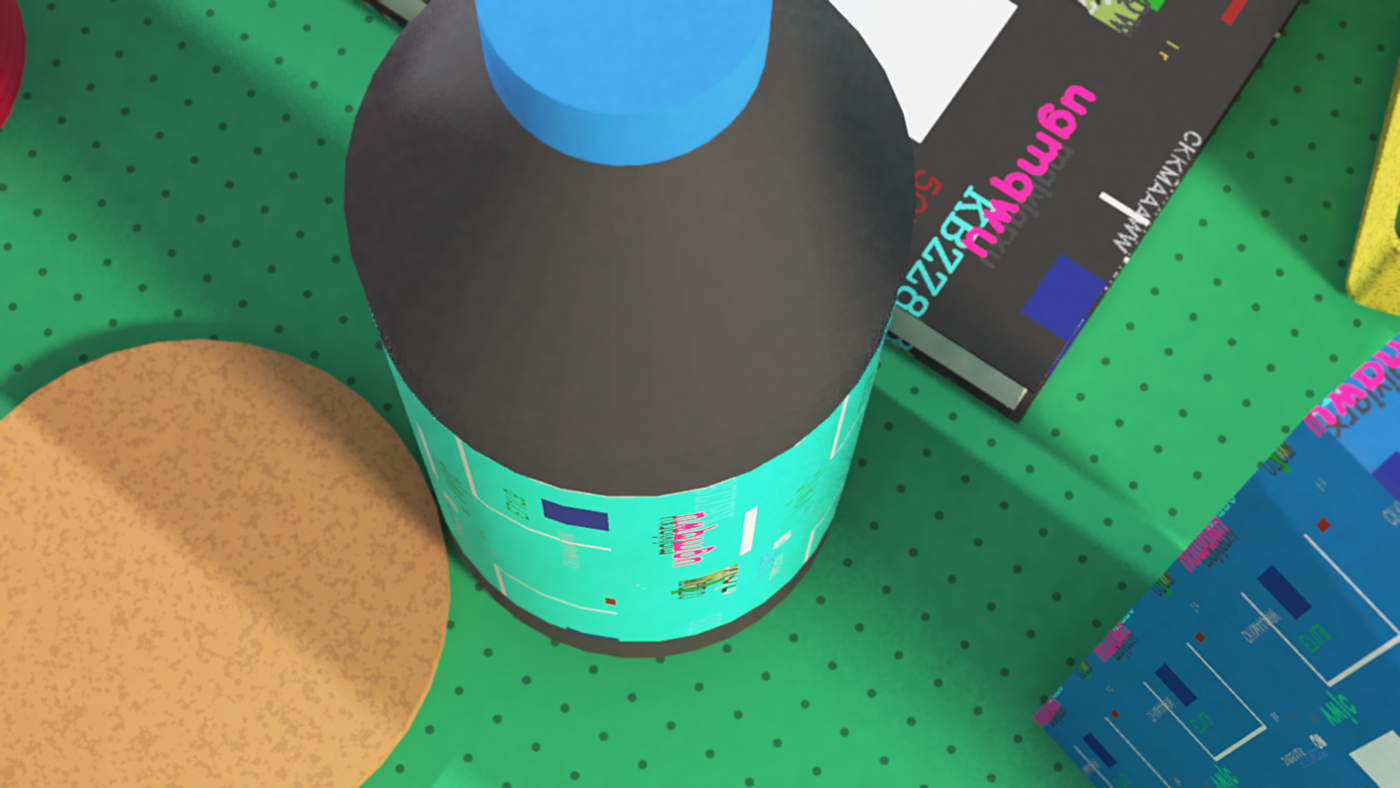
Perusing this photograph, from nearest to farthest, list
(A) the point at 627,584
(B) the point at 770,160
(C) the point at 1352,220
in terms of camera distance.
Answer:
(B) the point at 770,160 < (A) the point at 627,584 < (C) the point at 1352,220

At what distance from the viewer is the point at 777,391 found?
278 mm

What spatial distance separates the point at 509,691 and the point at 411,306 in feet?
0.436

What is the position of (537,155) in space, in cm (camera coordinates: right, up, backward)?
(-1.7, 2.5, -25.4)

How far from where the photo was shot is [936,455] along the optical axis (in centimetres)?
40.9

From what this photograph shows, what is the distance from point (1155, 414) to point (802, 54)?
0.536 feet

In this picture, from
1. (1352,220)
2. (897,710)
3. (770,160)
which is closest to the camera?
(770,160)

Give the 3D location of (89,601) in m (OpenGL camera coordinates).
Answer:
(-0.102, -0.035, -0.396)

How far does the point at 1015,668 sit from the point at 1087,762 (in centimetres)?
2.1

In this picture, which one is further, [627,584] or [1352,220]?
[1352,220]

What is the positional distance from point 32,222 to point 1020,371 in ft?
0.573

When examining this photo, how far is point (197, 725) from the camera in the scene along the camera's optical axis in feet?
1.279

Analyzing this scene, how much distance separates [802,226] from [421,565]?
15.0cm

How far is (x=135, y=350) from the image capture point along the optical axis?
1.340 ft

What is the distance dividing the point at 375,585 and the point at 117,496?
4.7 centimetres

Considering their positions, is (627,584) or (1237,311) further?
(1237,311)

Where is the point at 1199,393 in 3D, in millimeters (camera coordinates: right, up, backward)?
(87, 0, -413)

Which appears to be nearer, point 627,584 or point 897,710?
point 627,584

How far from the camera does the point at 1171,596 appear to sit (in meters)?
0.296

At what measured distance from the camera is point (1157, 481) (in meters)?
0.409

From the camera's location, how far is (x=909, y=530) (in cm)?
40.5

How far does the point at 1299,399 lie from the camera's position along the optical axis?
0.413 m

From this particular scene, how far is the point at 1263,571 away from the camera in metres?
0.264
